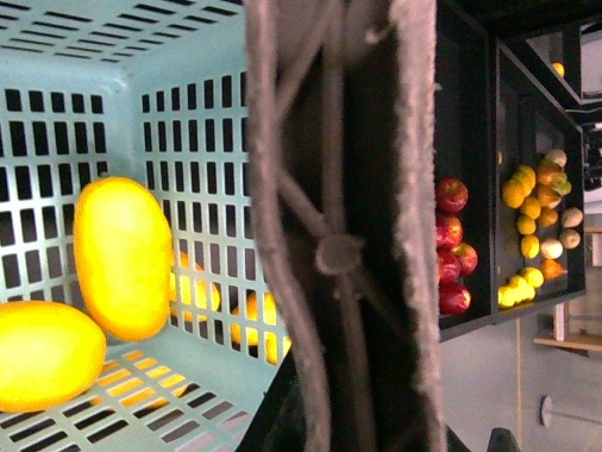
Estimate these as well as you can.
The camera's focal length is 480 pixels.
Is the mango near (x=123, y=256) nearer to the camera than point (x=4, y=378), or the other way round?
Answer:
Point (x=4, y=378).
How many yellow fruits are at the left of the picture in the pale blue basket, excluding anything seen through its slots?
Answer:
There are two yellow fruits.
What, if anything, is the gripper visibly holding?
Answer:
Nothing visible
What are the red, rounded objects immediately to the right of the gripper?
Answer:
They appear to be red apples.
